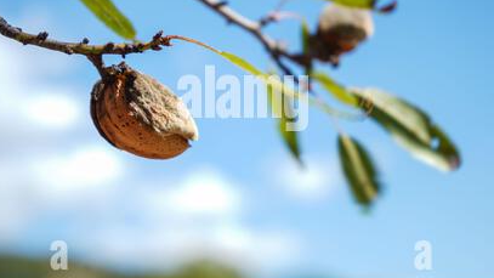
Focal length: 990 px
[request] From this photo, how wide is the almond nut at [141, 114], in centimeters?
[reply] 2.6
[request] Quick question, how long is the almond nut at [141, 114], in centimeters?
[reply] 3.8
